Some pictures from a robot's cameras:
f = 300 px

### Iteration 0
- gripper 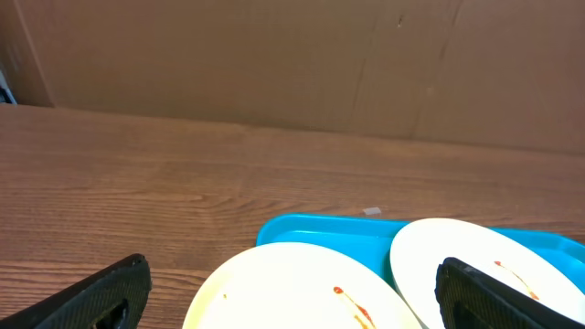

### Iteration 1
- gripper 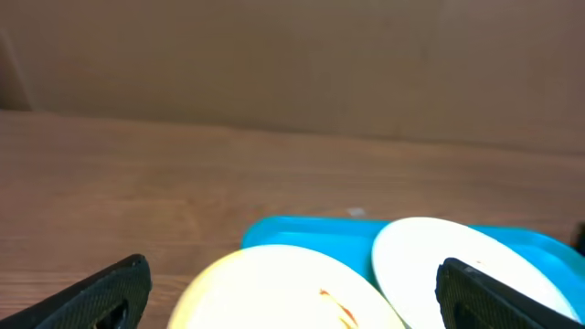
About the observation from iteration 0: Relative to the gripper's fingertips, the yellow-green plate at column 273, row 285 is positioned 1.8 cm to the left, 14.5 cm down and 12.4 cm forward.
